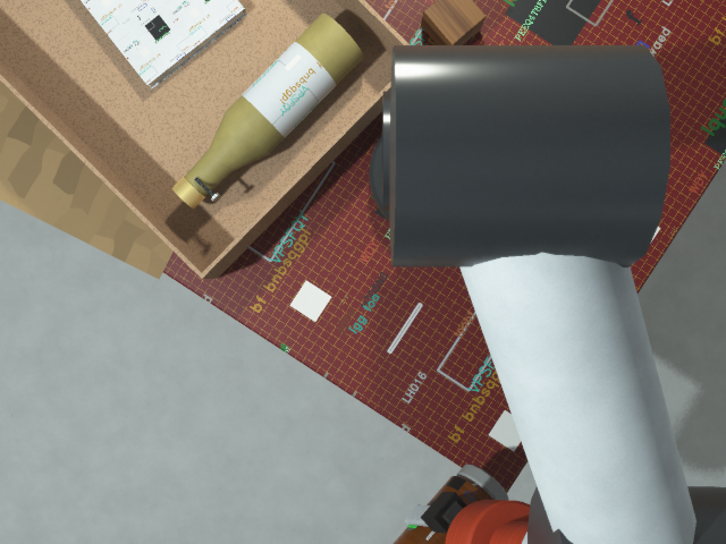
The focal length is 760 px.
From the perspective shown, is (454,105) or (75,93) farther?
(75,93)

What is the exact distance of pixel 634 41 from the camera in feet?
2.622

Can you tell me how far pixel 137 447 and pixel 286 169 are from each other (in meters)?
0.952

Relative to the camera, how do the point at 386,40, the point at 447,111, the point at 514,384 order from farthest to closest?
the point at 386,40
the point at 514,384
the point at 447,111

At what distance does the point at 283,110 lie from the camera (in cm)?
74.4

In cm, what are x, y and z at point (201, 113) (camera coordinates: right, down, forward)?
(-17.1, -16.7, 80.1)

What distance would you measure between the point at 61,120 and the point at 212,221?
0.191 m

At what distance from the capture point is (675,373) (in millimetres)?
1530

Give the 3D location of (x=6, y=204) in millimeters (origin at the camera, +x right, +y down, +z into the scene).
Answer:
(-726, -137, 1544)

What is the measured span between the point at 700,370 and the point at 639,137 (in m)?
1.381

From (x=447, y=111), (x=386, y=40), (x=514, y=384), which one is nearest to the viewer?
(x=447, y=111)

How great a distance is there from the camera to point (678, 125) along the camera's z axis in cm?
79.9

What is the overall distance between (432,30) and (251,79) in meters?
0.196

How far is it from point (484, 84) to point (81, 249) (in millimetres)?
1386

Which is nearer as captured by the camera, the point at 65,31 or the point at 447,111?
the point at 447,111

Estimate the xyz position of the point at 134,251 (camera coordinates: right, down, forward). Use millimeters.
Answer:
(-242, -22, 804)

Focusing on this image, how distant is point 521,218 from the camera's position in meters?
0.307

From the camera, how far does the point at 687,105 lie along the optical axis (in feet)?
2.620

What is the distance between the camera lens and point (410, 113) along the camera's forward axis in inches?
11.76

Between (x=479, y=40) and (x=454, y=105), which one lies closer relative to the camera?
(x=454, y=105)

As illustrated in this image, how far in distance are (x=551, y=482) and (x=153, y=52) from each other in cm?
60.5

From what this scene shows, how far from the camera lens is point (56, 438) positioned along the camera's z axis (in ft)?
5.060

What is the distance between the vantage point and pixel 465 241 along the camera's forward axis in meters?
0.319
